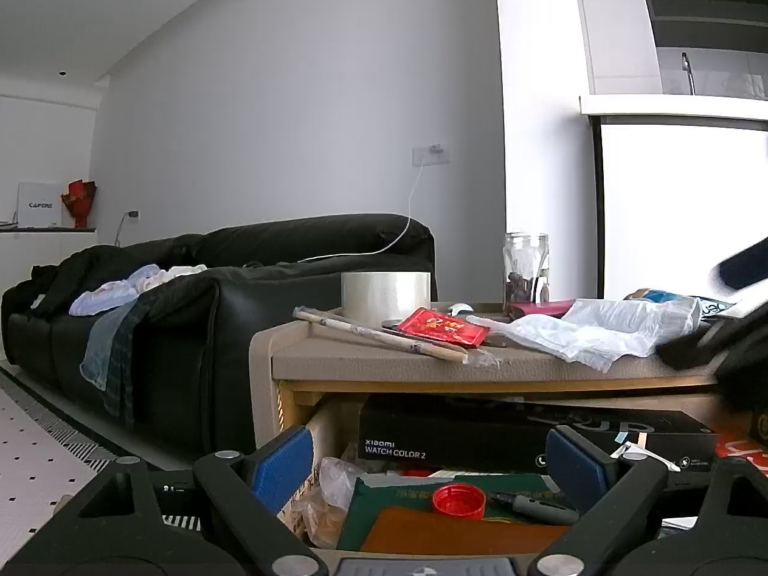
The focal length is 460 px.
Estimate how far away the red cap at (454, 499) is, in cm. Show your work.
Physical span ≈ 3.0 cm
Edges: (431, 496), (486, 504)
Span in the image = √((486 − 431)² + (504 − 496)²) = 56 px
Depth = focal length × physical span ÷ span in the image = 460 × 3.0 ÷ 56 = 24.6 cm
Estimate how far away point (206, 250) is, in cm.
188.4
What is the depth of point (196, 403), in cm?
85.0
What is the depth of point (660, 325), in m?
0.31
